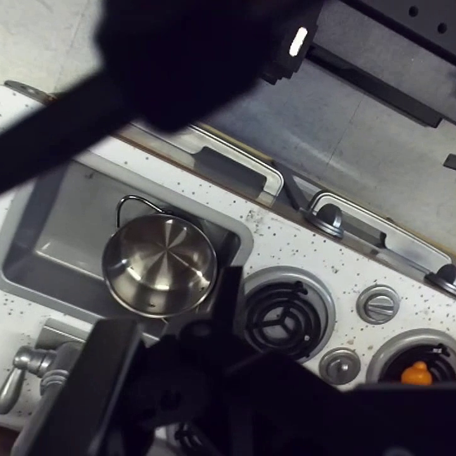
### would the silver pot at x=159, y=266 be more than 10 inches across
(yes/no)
No

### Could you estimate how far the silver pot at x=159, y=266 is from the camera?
21.9 inches

